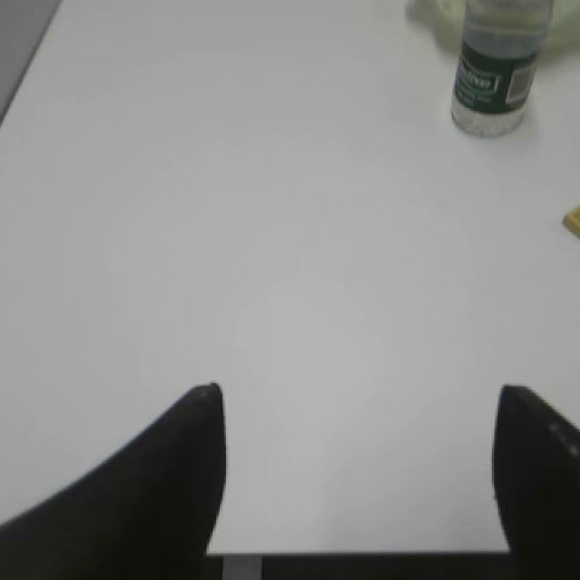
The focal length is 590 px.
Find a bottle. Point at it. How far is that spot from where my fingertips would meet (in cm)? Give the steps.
Where the fingertips would meet: pixel (355, 425), depth ≈ 12.0 cm
Bottle: pixel (504, 30), depth ≈ 39.9 cm
Ahead = object depth - fingertip depth = 39.9 - 12.0 = 27.9 cm
Right of the fingertips ≈ 10.4 cm
Down from the fingertips ≈ -19.0 cm
Straight-line distance = √(ahead² + right² + down²) = √(27.9² + 10.4² + (-19.0)²) = 35.3 cm
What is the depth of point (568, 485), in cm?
8.4
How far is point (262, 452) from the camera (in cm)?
33.9
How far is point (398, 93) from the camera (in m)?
0.508
